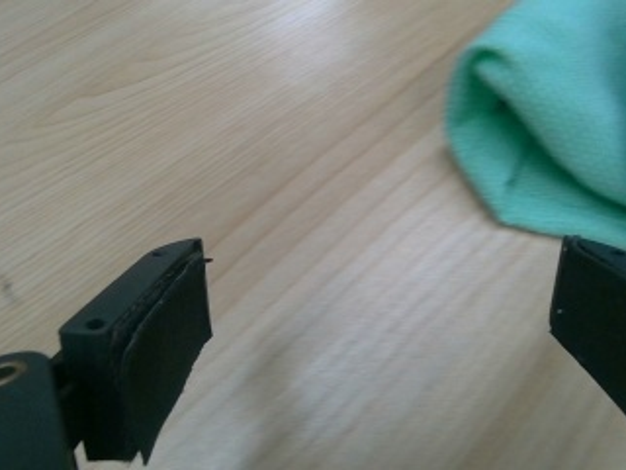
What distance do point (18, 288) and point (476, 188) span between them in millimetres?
161

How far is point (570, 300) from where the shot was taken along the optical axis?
89 millimetres

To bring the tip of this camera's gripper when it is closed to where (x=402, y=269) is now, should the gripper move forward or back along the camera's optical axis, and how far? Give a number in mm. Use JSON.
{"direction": "forward", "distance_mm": 23}

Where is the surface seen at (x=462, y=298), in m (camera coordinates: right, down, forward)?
(0.046, 0.020, 0.128)

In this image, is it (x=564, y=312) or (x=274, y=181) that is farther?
(x=274, y=181)

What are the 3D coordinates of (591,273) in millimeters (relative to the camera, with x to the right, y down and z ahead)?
(56, 8, 82)

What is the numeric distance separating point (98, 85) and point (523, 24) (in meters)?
0.173

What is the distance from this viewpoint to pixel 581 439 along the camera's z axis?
10.7 cm

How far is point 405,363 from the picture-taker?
4.79 inches

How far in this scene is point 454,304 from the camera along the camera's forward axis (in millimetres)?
127

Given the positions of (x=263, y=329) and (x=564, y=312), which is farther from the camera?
(x=263, y=329)

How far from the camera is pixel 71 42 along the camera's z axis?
20.6 cm

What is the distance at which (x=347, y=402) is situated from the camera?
0.119m

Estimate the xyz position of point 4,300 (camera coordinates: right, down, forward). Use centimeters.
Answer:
(-10.4, 2.2, 14.7)

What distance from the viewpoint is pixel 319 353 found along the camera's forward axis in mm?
126

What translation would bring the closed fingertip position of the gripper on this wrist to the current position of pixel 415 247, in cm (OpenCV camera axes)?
(1.8, -0.2, 2.5)

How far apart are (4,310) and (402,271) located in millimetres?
133

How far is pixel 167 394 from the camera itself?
0.263 ft

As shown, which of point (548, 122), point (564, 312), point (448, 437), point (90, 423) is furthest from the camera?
point (548, 122)

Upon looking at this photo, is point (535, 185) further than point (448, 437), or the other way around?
point (535, 185)

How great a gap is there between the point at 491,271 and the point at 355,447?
2.62 inches

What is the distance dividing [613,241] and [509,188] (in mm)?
35

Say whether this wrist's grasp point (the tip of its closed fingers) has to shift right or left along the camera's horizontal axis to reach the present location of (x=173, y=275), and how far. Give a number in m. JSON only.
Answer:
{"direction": "left", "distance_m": 0.043}

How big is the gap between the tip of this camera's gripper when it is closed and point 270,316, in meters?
0.041

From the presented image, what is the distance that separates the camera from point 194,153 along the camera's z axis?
0.166 meters

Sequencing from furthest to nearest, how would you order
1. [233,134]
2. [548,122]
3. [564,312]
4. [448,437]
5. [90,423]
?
[233,134] → [548,122] → [448,437] → [564,312] → [90,423]

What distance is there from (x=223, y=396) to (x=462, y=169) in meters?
0.109
